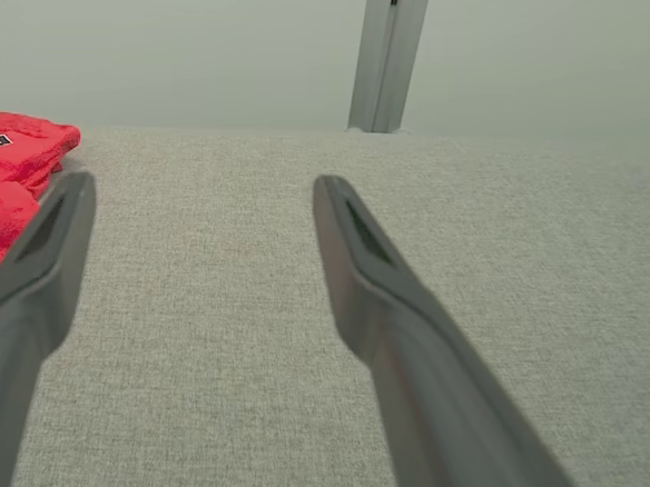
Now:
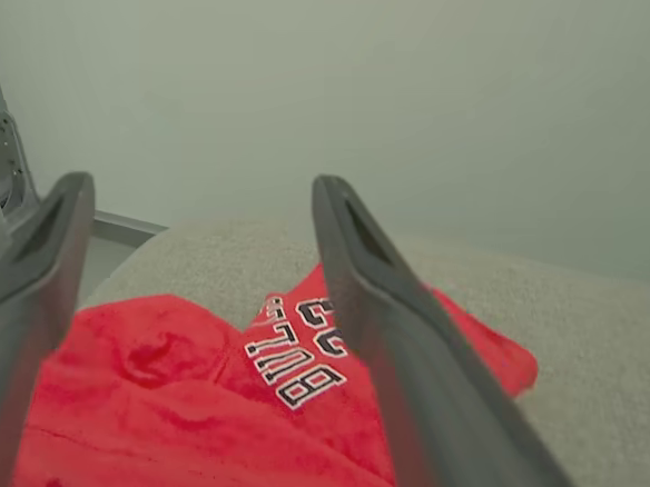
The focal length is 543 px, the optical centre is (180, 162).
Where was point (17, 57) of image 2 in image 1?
out of view
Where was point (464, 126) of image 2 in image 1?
[124, 73]
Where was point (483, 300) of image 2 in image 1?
[85, 132]
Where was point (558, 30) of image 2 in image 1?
[164, 0]
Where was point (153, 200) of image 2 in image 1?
out of view
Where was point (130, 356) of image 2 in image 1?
out of view
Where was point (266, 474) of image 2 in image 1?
out of view
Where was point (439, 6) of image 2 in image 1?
out of view
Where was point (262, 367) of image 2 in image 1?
out of view
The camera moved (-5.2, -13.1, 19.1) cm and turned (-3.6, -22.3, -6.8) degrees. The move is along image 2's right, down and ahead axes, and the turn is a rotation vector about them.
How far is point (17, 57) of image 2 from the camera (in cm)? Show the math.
Same point in image 1: out of view, so can't triangulate
Depth ≈ 78.4 cm
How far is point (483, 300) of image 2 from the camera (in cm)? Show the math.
Same point in image 1: (85, 132)
Lens distortion: small
Without the rotation = (85, 132) rotated by (3.6, 22.3, 6.8) degrees = (305, 98)
Parallax in y = 98 − 300 = -202 px
Pixels from centre = 98 − 162 = -64 px
Depth = (focal length × move down − pixels from centre × move ahead) / parallax = (543 × (-13.1) − (-64) × 19.1) / (-202) = (-7113.3 − (-1222.4)) / (-202) = -5890.9 / (-202) = 29.2 cm
